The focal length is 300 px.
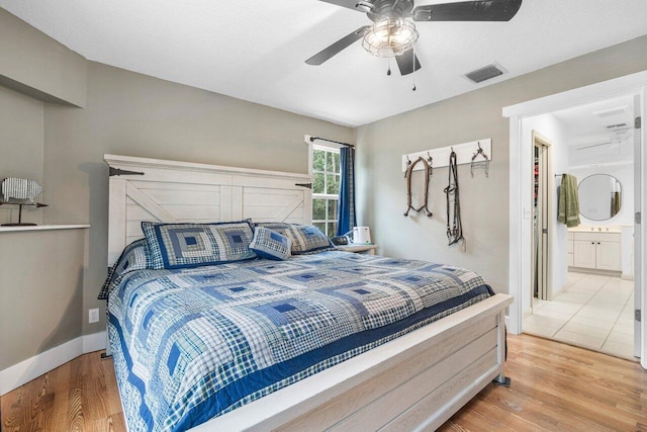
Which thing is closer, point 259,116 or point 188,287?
point 188,287

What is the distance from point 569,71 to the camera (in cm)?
257

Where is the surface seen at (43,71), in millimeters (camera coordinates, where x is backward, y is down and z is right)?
(-2199, -1048, -2026)

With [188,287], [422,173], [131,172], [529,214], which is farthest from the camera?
[422,173]

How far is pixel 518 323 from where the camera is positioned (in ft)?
9.62

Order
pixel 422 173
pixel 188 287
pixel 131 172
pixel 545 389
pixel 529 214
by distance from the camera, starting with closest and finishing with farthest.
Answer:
pixel 188 287 < pixel 545 389 < pixel 131 172 < pixel 529 214 < pixel 422 173

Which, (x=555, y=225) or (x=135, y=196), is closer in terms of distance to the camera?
(x=135, y=196)

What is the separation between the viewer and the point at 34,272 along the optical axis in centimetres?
215

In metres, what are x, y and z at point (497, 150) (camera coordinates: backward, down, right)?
(-3.03, -0.66, 1.74)

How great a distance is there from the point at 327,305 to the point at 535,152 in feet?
13.2

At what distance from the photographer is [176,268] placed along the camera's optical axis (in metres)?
2.12

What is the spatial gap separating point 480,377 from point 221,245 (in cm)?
198

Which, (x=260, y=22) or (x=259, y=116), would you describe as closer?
(x=260, y=22)

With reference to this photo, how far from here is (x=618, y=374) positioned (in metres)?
2.14

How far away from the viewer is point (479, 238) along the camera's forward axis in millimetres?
3176

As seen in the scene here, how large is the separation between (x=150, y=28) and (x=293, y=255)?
80.6 inches

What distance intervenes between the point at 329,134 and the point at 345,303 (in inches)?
131

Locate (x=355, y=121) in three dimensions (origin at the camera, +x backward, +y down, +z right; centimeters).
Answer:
(-430, -133, 45)

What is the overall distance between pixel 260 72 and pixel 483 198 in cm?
254

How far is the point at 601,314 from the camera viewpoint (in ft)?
11.2

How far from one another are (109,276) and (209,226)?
0.84 meters

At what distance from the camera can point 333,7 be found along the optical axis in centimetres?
190

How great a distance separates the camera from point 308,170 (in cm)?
397
